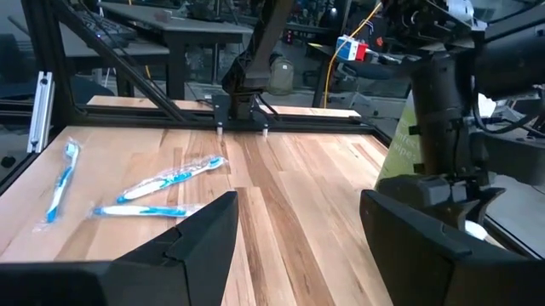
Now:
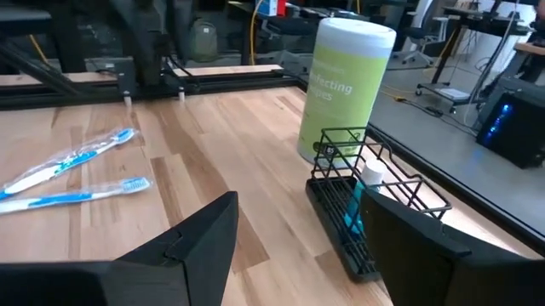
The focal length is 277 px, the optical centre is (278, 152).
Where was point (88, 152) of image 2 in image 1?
[185, 173]
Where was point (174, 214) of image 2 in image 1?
[251, 247]
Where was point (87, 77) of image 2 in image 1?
[189, 105]
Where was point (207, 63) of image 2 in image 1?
[281, 96]
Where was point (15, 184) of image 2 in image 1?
[132, 191]
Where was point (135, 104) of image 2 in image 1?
[225, 134]
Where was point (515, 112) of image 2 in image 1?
out of view
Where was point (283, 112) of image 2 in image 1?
[359, 160]
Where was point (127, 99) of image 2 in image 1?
[219, 128]
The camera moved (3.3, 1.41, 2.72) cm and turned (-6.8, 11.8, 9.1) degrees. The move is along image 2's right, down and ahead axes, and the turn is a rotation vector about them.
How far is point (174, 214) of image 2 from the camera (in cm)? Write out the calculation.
In image 1: (251, 247)
Lens distortion: small
Without the rotation = (251, 247) rotated by (6.8, -11.8, -9.1) degrees = (207, 222)
Disparity in x = 207 − 174 = 33 px
Pixels from centre = 207 − 278 = -71 px
Depth = (focal length × move right − pixels from centre × move ahead) ÷ disparity = (277 × 3.3 − (-71) × 2.72) ÷ 33 = (914.1 − (-193.12)) ÷ 33 = 1107.22 ÷ 33 = 33.6 cm
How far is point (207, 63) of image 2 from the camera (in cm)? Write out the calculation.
In image 1: (281, 96)
Lens distortion: small
Without the rotation = (281, 96) rotated by (6.8, -11.8, -9.1) degrees = (210, 64)
Disparity in x = 210 − 207 = 3 px, too small to triangulate
Depth by eye ≈ 338.8 cm
